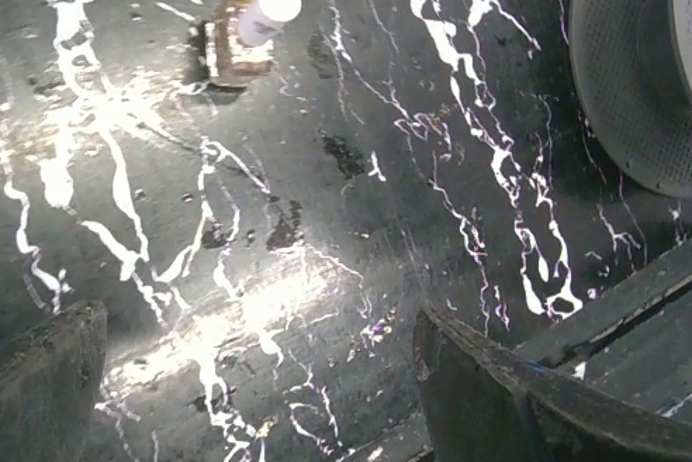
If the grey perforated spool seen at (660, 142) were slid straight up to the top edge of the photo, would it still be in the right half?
yes

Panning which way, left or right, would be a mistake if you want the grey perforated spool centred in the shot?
left

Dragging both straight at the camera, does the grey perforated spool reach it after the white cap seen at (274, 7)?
yes

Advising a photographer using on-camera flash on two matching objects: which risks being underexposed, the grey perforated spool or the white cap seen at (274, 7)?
the grey perforated spool

